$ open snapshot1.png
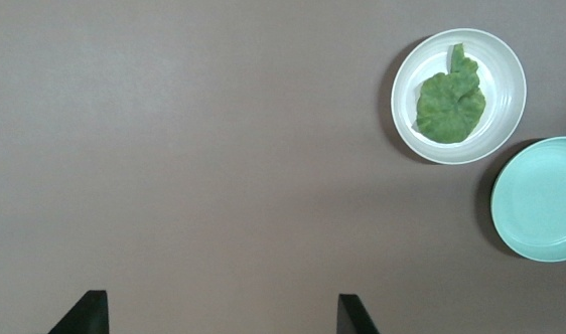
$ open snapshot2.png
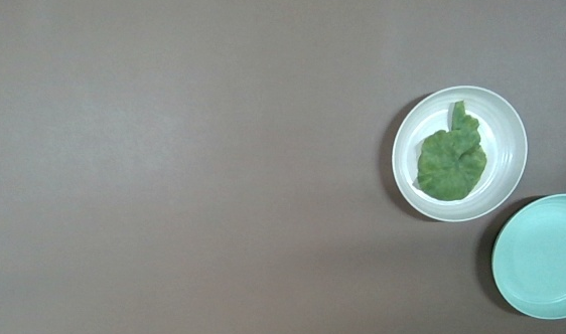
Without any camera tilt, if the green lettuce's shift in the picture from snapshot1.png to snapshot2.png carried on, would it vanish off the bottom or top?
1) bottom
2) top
1
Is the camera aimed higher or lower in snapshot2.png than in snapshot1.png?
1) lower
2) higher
2
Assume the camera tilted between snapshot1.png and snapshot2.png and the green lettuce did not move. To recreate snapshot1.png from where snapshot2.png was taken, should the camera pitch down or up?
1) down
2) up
1
